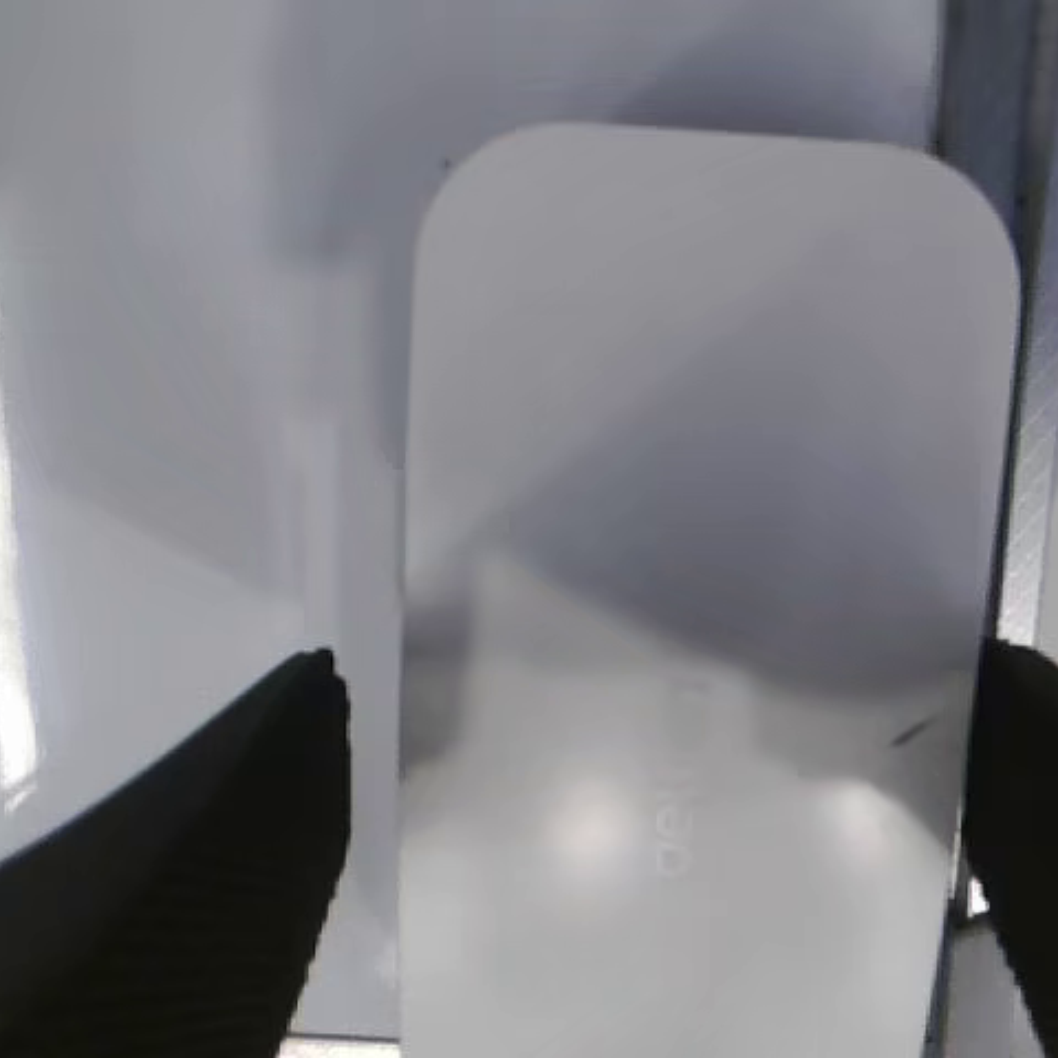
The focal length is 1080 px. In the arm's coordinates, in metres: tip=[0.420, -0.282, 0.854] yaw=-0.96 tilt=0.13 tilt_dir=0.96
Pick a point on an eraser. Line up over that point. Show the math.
Eraser: pixel (702, 574)
Where the gripper would land: (651, 715)
Offset right in the image ~ 0.005 m
Offset up in the image ~ 0.018 m
Image right, in the arm's axes = (cos(yaw), sin(yaw)) = (cos(-0.96), sin(-0.96)) = (0.574, -0.819)
Image up, in the arm's axes = (-sin(yaw), cos(yaw)) = (0.819, 0.574)
Move = offset right * image right + offset up * image up = 0.005 * (0.574, -0.819) + 0.018 * (0.819, 0.574) = (0.018, 0.006) m
Target = tip + move = (0.420, -0.282) + (0.018, 0.006) = (0.438, -0.276) m
Length of the move = sqrt(0.018**2 + 0.006**2) = 0.019 m
Lined up already (within 0.02 m)? 0.019 < 0.02, so yes
